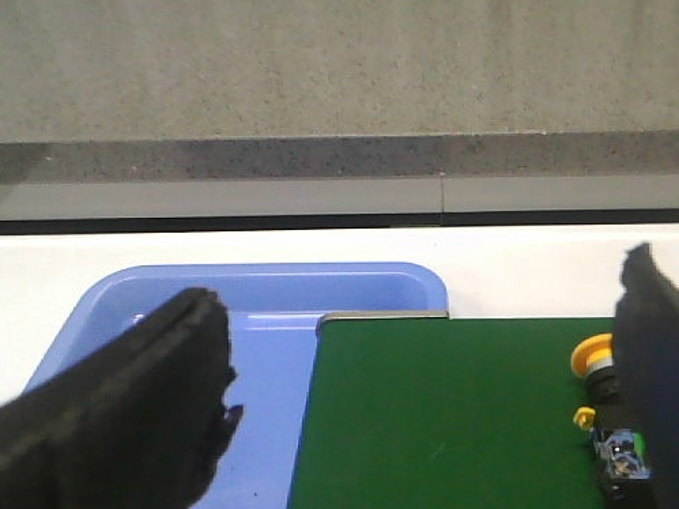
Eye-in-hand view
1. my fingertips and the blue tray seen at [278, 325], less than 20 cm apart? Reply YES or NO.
NO.
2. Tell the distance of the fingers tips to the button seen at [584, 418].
Around 25.1 cm.
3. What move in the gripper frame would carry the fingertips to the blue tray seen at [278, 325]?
9.8 cm to the left / 19.9 cm down / 31.7 cm forward.
